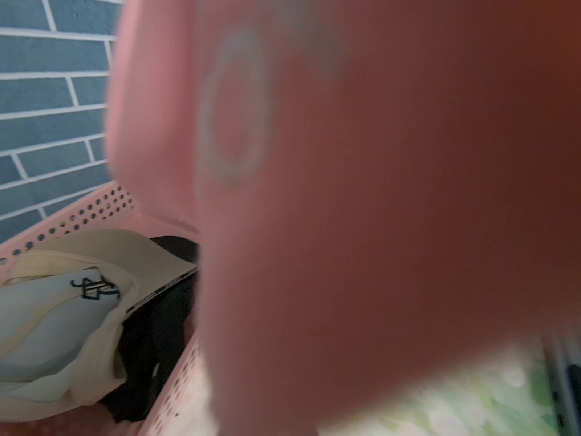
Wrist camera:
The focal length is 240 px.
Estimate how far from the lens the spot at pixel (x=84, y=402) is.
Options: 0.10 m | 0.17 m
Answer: 0.17 m
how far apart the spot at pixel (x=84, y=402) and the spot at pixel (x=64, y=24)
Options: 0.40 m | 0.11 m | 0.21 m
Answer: 0.40 m
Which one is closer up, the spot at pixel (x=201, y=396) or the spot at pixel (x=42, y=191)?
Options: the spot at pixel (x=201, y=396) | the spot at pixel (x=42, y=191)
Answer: the spot at pixel (x=201, y=396)
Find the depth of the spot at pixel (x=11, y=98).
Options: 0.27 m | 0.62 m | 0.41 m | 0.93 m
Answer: 0.27 m
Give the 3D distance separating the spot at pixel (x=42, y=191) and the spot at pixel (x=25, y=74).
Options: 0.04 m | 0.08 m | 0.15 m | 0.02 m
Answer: 0.15 m
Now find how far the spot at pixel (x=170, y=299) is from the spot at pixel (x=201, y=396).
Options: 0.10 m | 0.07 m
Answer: 0.10 m
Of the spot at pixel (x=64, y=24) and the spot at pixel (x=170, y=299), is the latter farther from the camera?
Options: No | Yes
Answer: No
